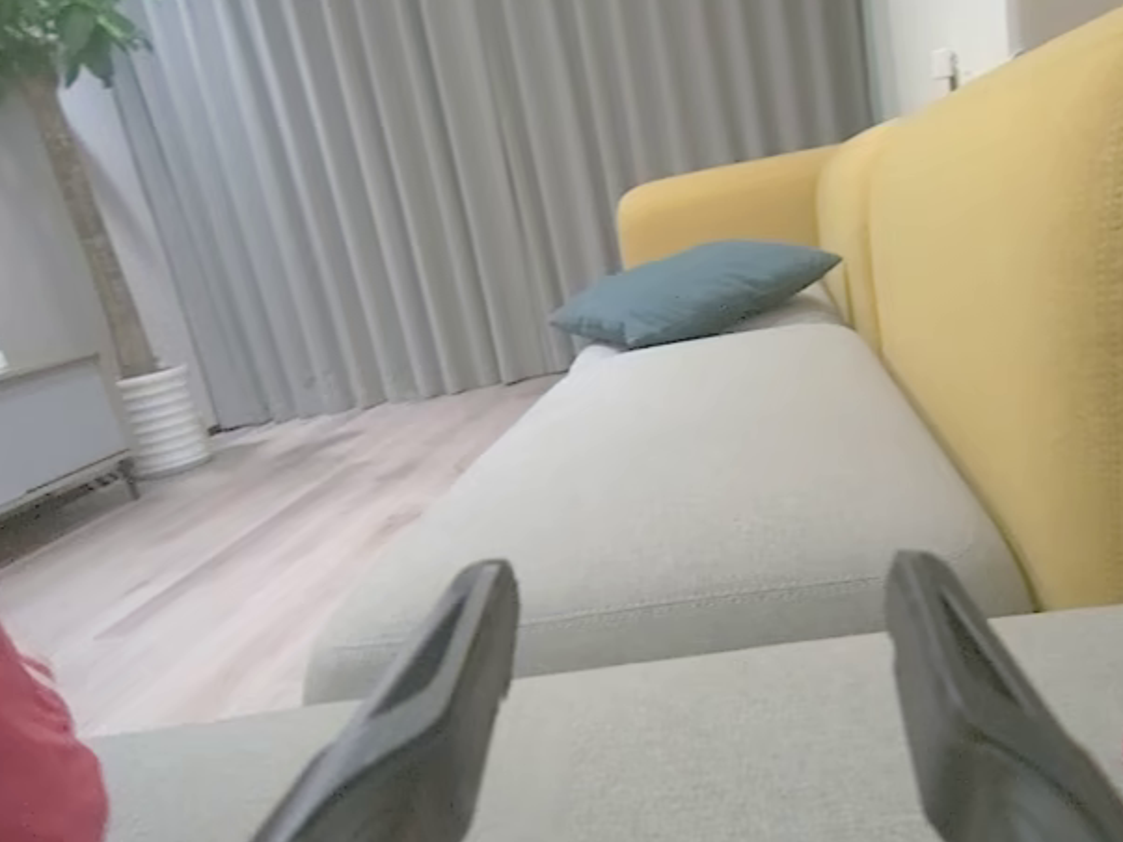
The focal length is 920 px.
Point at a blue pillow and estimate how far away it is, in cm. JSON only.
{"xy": [667, 302], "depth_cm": 170.4}
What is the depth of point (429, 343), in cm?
387.5
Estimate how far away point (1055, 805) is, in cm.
7.3
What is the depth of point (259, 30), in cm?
354.3
